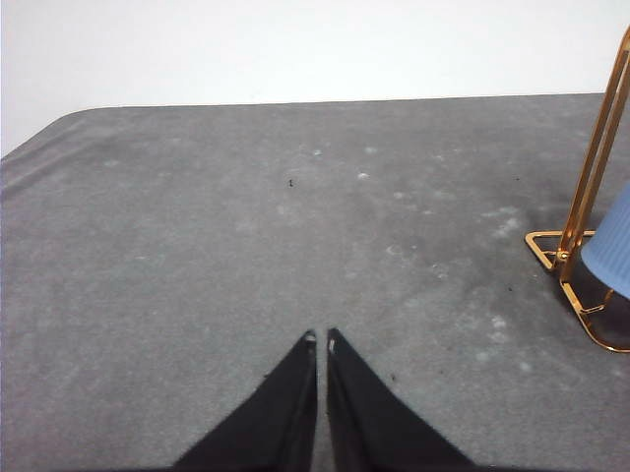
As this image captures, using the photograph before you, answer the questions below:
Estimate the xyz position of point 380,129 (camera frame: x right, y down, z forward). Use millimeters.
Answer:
(77, -143, 596)

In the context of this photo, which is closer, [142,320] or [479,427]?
[479,427]

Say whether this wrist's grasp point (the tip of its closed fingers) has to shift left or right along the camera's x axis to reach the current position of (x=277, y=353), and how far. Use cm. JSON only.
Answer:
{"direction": "left", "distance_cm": 2.9}

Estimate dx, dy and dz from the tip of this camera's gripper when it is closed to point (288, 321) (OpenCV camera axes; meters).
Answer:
(-0.023, 0.027, 0.174)

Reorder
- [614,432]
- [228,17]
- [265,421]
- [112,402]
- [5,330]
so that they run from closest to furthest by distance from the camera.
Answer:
[265,421], [614,432], [112,402], [5,330], [228,17]

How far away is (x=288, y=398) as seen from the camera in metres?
0.086

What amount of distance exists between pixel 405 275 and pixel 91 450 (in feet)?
0.732

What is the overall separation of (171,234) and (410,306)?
21.5 cm

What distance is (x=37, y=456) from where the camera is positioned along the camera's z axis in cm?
22.1

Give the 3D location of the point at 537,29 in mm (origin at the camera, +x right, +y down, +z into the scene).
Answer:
(317, -306, 661)

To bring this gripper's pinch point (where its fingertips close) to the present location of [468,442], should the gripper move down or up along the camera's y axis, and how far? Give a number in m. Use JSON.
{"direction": "down", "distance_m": 0.073}

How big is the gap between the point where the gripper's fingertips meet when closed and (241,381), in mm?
152

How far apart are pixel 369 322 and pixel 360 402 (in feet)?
0.703

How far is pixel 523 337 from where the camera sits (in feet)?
0.921

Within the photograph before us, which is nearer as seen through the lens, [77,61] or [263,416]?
[263,416]

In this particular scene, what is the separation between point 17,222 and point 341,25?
1.597ft

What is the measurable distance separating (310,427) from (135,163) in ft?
1.584

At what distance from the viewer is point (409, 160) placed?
0.511 m

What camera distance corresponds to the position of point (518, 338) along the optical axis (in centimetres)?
28.0

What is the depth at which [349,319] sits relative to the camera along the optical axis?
29.7 centimetres

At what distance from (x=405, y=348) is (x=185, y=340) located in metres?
0.138

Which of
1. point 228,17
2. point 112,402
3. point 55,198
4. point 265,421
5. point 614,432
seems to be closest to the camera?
point 265,421

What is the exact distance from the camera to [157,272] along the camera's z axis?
345 millimetres

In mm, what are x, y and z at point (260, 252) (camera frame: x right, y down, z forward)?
(-51, 13, 365)

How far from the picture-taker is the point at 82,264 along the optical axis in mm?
357

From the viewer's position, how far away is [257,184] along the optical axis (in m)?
0.467

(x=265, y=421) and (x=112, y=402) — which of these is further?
(x=112, y=402)
